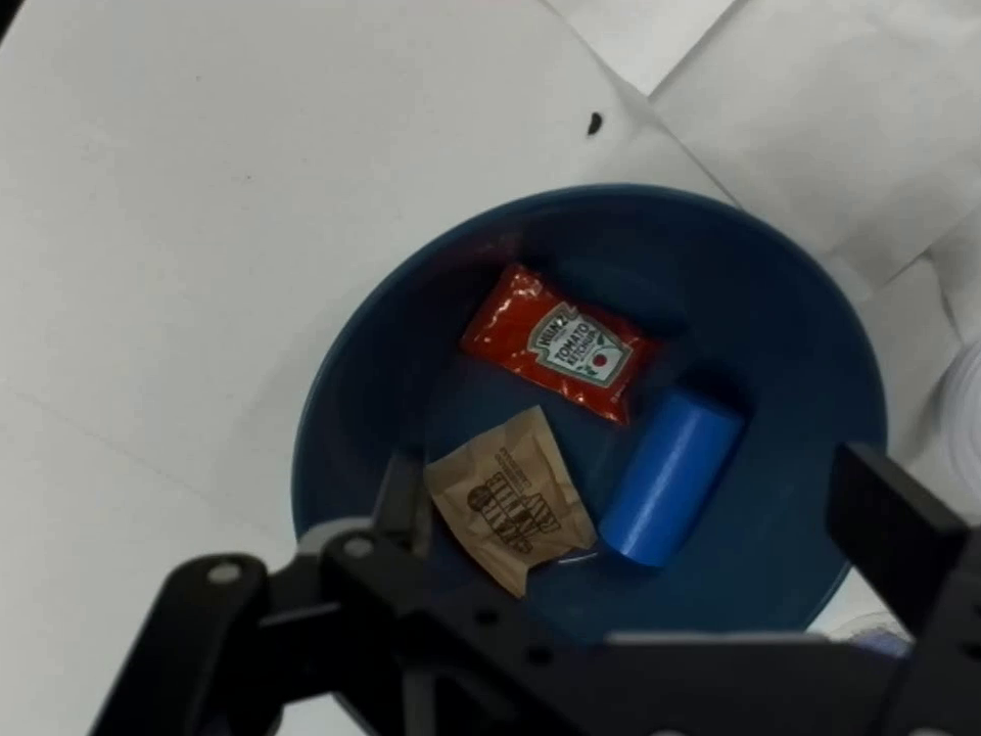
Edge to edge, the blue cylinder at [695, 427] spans 3 cm.
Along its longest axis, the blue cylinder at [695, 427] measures 6 cm.
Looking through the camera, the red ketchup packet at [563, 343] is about 26 cm away.
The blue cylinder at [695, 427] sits 26 cm from the camera.
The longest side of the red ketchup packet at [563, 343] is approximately 6 cm.
